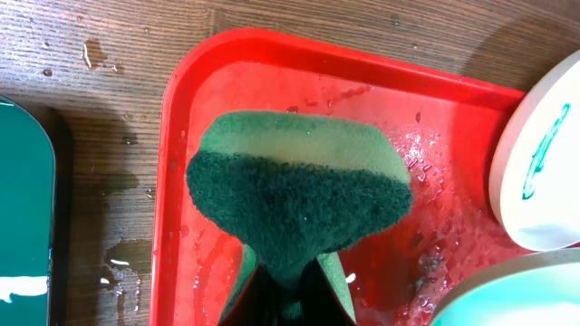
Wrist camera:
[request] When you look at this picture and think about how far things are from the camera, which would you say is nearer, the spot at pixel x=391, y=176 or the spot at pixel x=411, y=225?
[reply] The spot at pixel x=391, y=176 is closer.
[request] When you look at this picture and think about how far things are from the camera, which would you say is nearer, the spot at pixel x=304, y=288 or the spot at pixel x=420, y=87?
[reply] The spot at pixel x=304, y=288 is closer.
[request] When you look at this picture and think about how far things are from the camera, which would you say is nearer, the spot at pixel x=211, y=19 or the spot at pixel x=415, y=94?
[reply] The spot at pixel x=211, y=19 is closer.
